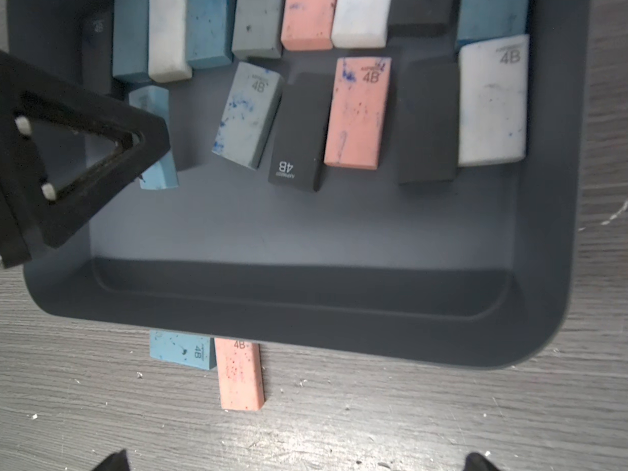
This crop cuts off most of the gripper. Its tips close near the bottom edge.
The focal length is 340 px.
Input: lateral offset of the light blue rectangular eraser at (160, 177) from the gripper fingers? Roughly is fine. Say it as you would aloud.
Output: eight centimetres to the left
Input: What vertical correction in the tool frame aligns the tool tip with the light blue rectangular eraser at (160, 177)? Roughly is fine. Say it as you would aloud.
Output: five centimetres up
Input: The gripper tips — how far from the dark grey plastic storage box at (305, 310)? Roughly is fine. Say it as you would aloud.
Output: nine centimetres
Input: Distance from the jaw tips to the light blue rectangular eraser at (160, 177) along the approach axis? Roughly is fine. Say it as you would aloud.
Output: twelve centimetres
